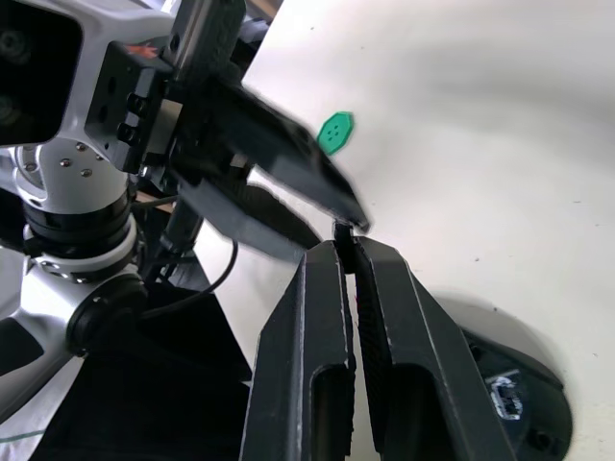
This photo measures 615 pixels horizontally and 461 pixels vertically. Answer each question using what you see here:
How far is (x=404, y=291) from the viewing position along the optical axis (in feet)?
0.23

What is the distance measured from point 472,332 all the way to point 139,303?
0.804 feet

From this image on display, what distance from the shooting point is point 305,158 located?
11.0 cm

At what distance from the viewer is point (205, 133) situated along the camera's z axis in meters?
0.13

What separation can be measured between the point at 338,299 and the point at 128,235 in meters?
0.24

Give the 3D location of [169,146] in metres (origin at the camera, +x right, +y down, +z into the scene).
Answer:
(-0.049, -0.028, 0.132)

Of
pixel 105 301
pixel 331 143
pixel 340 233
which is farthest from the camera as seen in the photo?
pixel 331 143

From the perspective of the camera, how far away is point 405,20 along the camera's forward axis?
365 mm

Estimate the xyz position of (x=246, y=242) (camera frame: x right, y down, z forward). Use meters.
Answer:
(-0.021, 0.006, 0.129)

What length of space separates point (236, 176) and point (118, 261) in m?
0.18

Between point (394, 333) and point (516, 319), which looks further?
point (516, 319)

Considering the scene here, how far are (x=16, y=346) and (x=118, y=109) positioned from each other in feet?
0.71

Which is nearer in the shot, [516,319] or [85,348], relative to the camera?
[516,319]

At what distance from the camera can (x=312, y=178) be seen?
0.11 meters

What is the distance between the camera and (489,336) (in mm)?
206

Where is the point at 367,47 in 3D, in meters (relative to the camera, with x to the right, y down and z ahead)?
(0.063, -0.187, 0.395)

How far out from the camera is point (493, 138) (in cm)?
24.9

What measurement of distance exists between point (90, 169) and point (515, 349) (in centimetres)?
25.6

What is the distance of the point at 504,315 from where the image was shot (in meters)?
0.20

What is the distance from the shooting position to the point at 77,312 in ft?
0.87

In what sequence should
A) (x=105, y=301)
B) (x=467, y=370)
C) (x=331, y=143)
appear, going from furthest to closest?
(x=331, y=143)
(x=105, y=301)
(x=467, y=370)

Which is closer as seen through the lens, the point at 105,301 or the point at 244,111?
the point at 244,111

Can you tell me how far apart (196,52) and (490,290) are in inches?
7.62
